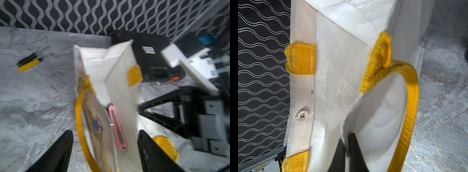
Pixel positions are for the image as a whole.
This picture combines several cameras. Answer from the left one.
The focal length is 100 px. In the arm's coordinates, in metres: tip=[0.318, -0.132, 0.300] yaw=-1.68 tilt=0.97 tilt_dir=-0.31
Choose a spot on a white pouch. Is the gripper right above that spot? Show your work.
White pouch: at (101, 62)
Spot straight below the gripper: (83, 135)
Gap right in the image ≈ 0.016 m
Gap up in the image ≈ 0.165 m
Image right, in the arm's axes = (cos(yaw), sin(yaw)) = (cos(-1.68), sin(-1.68)) = (-0.109, -0.994)
Image up, in the arm's axes = (-sin(yaw), cos(yaw)) = (0.994, -0.109)
Move = gap right × image right + gap up × image up = 0.016 × (-0.109, -0.994) + 0.165 × (0.994, -0.109) = (0.162, -0.034) m
Goal = tip + move = (0.318, -0.132) + (0.162, -0.034) = (0.480, -0.166) m
Length of the move = √(0.162² + (-0.034)²) = 0.166 m
Lined up (within 0.02 m)? 0.166 ≥ 0.02, so no
